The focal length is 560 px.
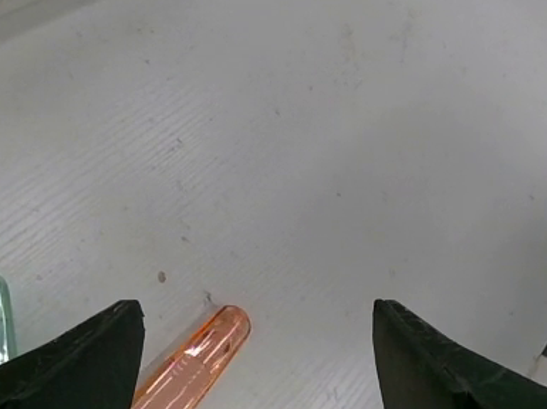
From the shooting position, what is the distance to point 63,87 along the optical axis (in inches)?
11.82

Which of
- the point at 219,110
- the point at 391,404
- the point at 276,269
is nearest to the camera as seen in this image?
the point at 391,404

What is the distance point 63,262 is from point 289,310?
121 mm

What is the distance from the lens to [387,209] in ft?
1.176

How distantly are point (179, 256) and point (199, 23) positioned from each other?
14.9 centimetres

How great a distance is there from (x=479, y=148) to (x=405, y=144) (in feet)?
0.221

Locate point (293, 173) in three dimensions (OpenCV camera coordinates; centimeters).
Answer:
(1.2, -1.8, 33.9)

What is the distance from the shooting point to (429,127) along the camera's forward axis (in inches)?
15.68

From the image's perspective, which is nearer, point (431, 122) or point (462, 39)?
point (431, 122)

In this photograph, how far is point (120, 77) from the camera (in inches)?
12.41

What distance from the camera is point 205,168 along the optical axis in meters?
0.317

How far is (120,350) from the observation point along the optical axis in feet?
0.414

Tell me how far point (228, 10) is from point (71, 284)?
19.9 centimetres

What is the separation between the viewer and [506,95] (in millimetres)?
444

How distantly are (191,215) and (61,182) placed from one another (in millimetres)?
68

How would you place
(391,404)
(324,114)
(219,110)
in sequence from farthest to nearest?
(324,114) > (219,110) > (391,404)

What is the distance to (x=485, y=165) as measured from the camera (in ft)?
1.338

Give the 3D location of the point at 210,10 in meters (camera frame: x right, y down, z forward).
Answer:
(-0.039, -0.120, 0.356)

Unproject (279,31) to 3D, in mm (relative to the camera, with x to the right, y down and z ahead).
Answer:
(4, -112, 372)

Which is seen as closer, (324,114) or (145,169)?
(145,169)

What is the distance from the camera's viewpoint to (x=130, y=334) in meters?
0.137

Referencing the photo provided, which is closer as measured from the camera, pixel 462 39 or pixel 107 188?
pixel 107 188

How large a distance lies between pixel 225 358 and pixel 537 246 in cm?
25.7
